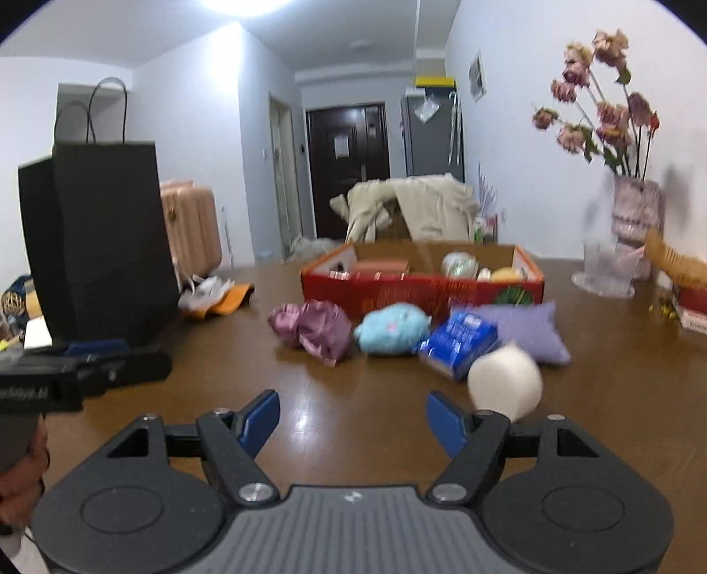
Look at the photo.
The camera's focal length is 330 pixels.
Is pulling the light blue plush to the left in the photo a way to move it away from the white ball? Answer in JSON.
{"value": "yes"}
Does the pink satin pouch sit sideways between the white ball and the image's left edge? Answer in JSON.
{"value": "yes"}
Which appears later when sweeping across the photo from left to right, the pink satin pouch or the blue packet @ (460, 342)? Answer in JSON.
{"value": "the blue packet"}
